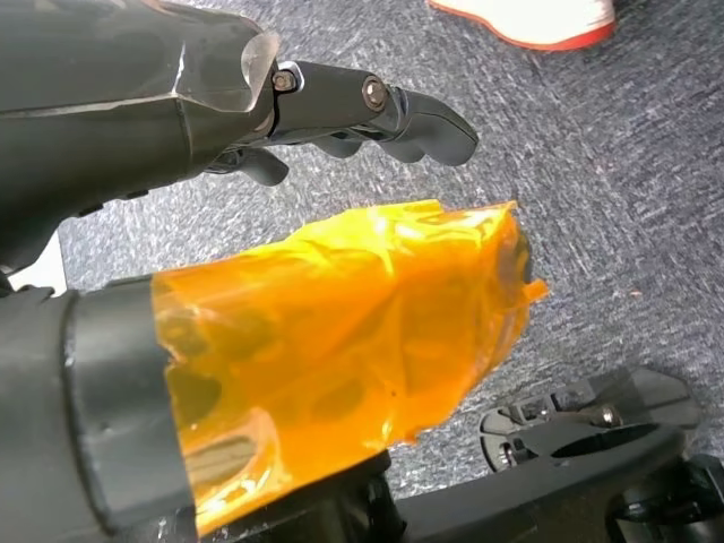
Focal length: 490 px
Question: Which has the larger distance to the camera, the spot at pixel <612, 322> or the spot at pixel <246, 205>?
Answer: spot at pixel <246, 205>

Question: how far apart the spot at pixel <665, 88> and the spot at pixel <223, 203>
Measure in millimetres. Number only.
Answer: 729

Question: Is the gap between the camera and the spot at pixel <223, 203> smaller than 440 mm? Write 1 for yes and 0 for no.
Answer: 0

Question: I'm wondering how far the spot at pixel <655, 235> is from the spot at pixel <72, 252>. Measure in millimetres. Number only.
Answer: 1347

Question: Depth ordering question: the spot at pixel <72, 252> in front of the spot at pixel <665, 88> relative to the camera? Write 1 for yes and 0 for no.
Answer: 0

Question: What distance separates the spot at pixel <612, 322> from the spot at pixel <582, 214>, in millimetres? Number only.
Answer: 127

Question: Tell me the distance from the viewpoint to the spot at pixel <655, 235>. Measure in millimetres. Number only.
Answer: 528

